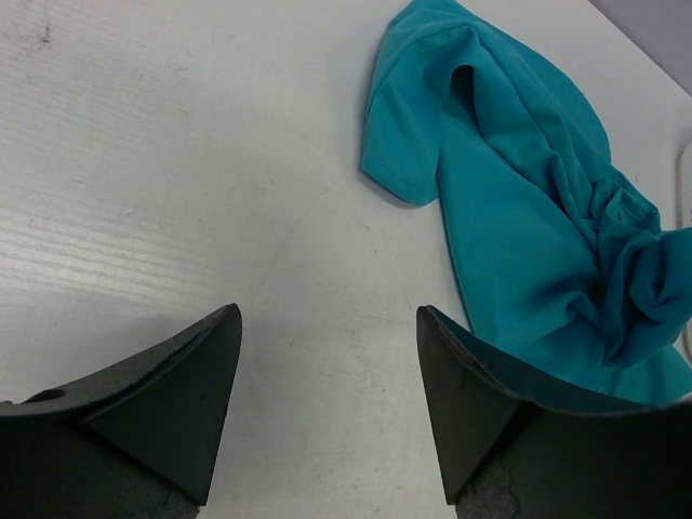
> I'm wondering how far the teal t-shirt @ (508, 195) is from point (234, 496). Report lengths in cm. Number only.
28.6
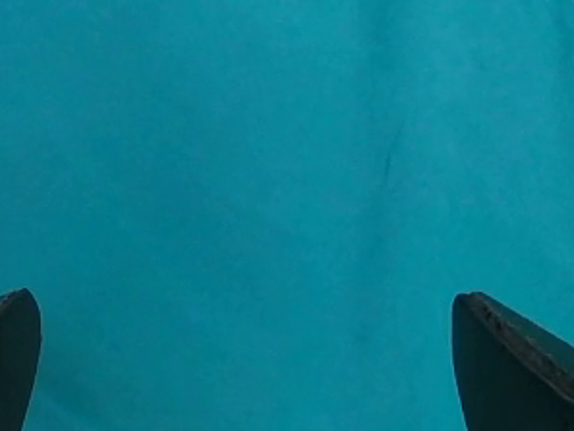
> I'm wondering how far the flat fabric @ (337, 74) is from point (28, 22). Report lengths in cm. Number only.
12.2
